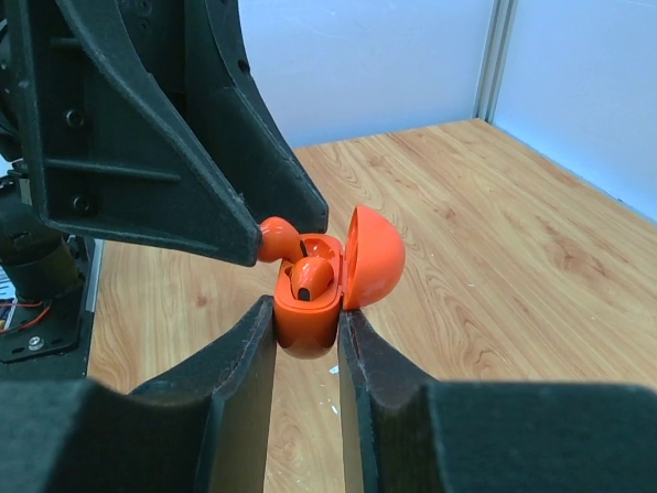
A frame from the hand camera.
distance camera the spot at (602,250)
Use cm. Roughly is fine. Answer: around 53 centimetres
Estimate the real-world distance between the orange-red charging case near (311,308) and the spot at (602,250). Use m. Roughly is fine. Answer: around 0.54 metres
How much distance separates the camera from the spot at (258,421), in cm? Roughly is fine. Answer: around 10 centimetres
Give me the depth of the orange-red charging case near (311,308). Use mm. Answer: around 123 millimetres
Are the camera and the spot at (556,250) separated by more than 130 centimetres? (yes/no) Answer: no
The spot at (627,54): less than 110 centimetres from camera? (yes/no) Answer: yes
